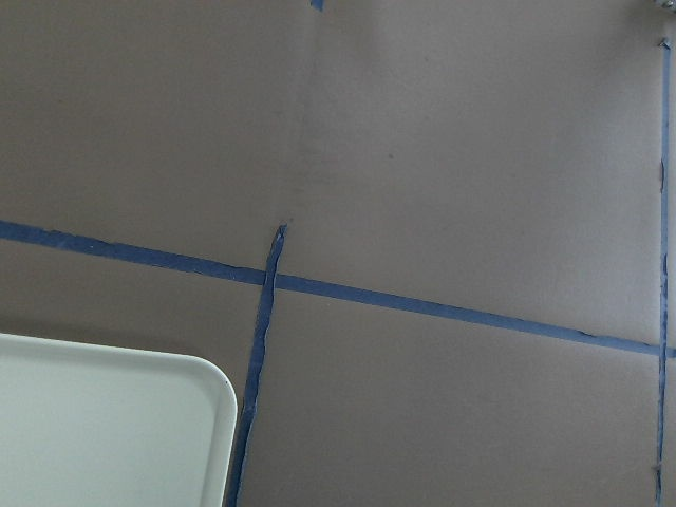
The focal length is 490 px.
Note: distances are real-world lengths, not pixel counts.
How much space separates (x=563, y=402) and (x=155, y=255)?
352mm

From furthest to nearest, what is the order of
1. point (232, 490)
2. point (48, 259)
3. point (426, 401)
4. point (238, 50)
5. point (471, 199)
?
point (471, 199) > point (426, 401) > point (238, 50) > point (232, 490) > point (48, 259)

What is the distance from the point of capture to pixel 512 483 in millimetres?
392

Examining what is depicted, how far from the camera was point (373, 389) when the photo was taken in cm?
35.2

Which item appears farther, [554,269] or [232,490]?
[554,269]

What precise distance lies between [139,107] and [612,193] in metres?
0.426

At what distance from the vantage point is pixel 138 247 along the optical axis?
11.84 inches

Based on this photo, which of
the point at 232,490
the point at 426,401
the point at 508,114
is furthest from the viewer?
the point at 508,114

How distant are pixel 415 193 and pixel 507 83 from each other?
14.7cm

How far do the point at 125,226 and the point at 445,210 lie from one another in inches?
9.31

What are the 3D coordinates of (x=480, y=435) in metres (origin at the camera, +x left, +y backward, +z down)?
(-0.111, -0.384, 0.140)

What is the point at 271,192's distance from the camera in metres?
0.338

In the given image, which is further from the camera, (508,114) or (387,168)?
(508,114)

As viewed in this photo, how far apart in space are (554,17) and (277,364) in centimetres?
41.5

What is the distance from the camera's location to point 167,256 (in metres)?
0.306

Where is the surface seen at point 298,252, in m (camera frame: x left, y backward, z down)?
(0.028, -0.341, -0.002)

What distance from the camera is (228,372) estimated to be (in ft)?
1.029

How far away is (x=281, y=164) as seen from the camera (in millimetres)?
344

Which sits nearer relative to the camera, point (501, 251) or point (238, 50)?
point (238, 50)

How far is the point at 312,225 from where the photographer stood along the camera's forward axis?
13.68 inches

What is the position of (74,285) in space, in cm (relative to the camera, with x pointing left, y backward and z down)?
(15.3, -28.4, 1.7)

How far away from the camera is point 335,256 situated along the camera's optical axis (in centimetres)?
35.2

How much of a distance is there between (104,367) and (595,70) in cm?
50.4
